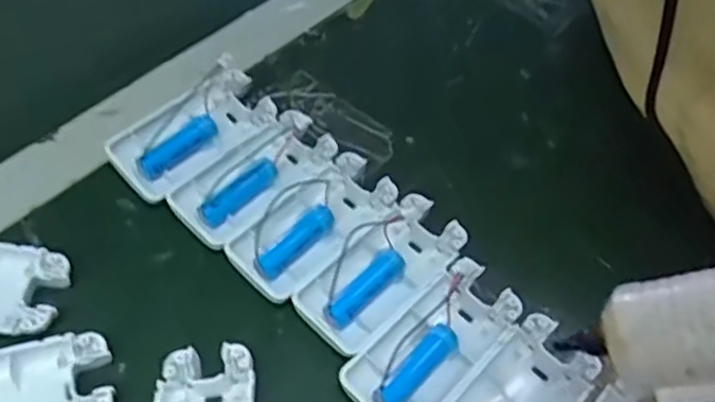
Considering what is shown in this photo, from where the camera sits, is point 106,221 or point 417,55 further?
point 417,55

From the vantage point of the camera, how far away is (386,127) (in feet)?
1.328

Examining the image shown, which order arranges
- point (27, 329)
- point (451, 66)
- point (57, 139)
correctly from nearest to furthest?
point (27, 329) < point (57, 139) < point (451, 66)

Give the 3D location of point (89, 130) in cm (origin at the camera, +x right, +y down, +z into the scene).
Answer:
(-16.0, -4.2, 39.1)

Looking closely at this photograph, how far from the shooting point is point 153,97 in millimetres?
404

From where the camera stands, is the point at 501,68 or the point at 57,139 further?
the point at 501,68

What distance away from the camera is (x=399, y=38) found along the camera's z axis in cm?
44.9

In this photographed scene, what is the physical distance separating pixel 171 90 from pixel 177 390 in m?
0.190

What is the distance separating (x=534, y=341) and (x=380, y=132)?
0.155 meters

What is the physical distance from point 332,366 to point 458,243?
0.094m

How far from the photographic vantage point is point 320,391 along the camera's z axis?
311 millimetres

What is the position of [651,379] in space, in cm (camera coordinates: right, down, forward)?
(10.2, 6.1, 22.4)

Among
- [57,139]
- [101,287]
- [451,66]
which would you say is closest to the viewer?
[101,287]

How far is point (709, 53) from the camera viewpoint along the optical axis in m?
0.305

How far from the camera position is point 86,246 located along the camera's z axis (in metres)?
0.350

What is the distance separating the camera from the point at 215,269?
0.345m

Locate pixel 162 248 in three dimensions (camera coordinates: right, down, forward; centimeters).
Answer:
(-10.5, 2.6, 35.2)

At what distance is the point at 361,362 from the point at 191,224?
0.389ft

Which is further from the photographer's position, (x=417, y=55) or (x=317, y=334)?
(x=417, y=55)

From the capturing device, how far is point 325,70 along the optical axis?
0.430 metres

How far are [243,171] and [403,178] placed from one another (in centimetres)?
9.2

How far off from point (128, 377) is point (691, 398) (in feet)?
0.794

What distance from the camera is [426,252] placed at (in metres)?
0.356
